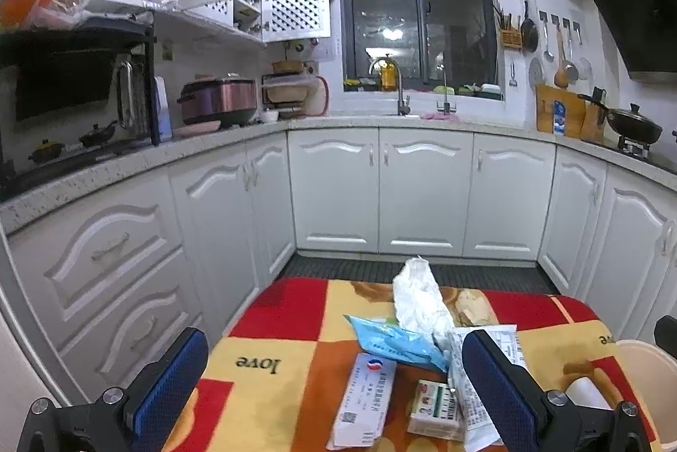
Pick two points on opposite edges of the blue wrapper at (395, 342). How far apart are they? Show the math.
Real size ≈ 3.4 cm
Edges: (391, 359), (400, 327)
Apparent size = √((400 - 391)² + (359 - 327)²) = 33 px
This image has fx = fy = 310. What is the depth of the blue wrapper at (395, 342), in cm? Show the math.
Distance = focal length · real size / apparent size = 310 · 3.4 / 33 = 31.9 cm
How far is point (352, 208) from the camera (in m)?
1.55
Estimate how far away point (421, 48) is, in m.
1.69
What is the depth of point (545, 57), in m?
1.19
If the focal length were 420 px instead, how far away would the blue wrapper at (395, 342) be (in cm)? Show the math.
Distance = focal length · real size / apparent size = 420 · 3.4 / 33 = 43.3 cm
